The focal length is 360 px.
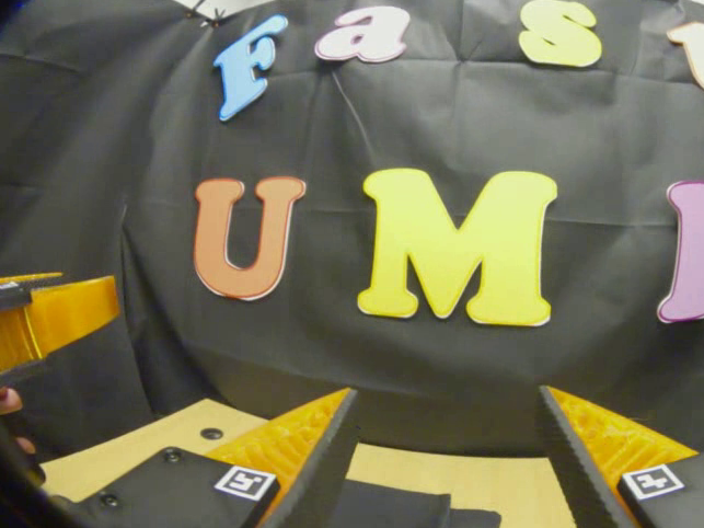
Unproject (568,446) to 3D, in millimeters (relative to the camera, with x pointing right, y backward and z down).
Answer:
(65, -85, 70)

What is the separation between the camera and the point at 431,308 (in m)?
0.479

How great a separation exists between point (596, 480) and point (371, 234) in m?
0.474

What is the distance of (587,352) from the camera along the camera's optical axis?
389 millimetres

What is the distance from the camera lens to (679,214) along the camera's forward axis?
34.0 centimetres

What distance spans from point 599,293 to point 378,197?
355mm

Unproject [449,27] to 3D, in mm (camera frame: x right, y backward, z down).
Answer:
(135, -465, -464)

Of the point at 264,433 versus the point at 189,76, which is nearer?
the point at 264,433

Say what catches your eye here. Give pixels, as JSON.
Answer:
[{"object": "table", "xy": [522, 517]}]

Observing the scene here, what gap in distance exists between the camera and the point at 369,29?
518 mm

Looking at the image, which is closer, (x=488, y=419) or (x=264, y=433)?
(x=264, y=433)

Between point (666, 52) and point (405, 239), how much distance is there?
62.0cm

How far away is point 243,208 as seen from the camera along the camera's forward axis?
58.9 centimetres

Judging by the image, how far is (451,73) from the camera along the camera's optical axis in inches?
18.44

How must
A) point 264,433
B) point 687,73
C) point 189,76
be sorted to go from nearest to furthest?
point 264,433 → point 687,73 → point 189,76

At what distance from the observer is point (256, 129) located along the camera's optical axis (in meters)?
0.587

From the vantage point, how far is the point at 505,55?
17.06 inches

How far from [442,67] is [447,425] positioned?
0.645 meters
